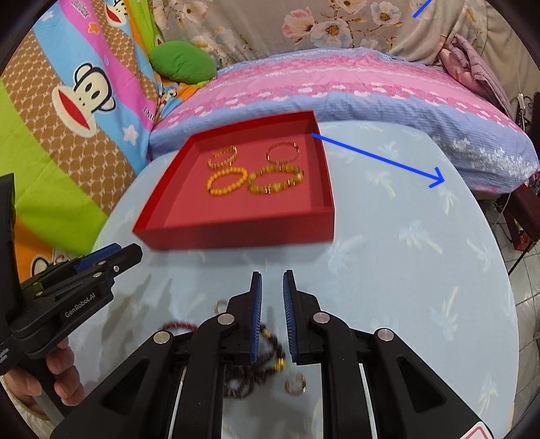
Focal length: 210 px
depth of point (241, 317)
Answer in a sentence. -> The camera is 8.2 cm from point (241, 317).
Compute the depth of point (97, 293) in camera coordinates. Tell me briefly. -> Somewhere near 9.1 cm.
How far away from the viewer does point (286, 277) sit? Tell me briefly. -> Depth: 11.4 cm.
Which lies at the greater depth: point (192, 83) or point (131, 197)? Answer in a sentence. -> Point (192, 83) lies farther out.
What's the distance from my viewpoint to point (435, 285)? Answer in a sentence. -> I'd estimate 15.2 cm.
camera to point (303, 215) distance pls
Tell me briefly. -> Around 17.9 cm.
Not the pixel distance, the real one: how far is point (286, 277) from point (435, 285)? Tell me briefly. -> approx 16.0 cm
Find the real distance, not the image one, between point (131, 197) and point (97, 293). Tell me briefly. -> Estimated: 36.9 cm.
